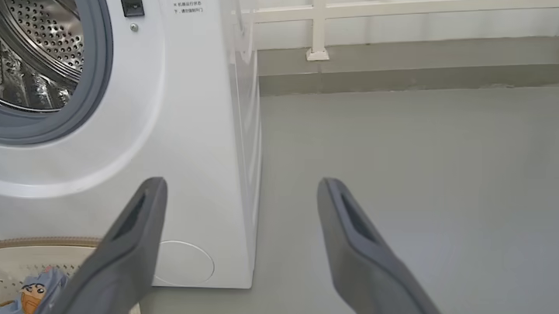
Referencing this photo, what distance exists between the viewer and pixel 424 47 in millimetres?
1264

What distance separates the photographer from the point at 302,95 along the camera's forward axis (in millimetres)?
1176

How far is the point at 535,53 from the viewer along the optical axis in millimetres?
1198

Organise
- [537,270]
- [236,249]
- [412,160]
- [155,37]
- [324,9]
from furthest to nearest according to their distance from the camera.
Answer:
[324,9], [412,160], [537,270], [236,249], [155,37]

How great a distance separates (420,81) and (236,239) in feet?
2.910

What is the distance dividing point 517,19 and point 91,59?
1.315 meters

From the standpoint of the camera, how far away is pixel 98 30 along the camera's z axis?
0.366m

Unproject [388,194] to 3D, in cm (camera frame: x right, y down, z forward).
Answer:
(21.5, 7.5, 80.9)

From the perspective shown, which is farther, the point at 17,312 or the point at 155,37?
the point at 17,312

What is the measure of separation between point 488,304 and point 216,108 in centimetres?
49.9

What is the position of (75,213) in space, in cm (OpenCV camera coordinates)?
(-28.4, 8.1, 50.7)

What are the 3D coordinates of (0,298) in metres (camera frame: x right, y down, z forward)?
(-0.426, 0.221, 0.543)

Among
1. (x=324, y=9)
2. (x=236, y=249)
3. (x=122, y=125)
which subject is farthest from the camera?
(x=324, y=9)

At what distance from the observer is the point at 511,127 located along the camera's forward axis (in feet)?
3.292

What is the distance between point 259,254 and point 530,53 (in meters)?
1.057

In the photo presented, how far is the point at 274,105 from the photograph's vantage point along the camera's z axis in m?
1.115

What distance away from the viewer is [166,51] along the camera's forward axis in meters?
0.369

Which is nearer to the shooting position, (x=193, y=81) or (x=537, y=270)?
(x=193, y=81)

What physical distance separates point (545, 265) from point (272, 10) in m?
0.860

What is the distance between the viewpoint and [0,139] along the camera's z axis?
1.483 ft

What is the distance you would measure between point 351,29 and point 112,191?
1008 millimetres

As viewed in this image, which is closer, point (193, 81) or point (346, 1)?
point (193, 81)

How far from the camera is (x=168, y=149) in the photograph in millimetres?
440
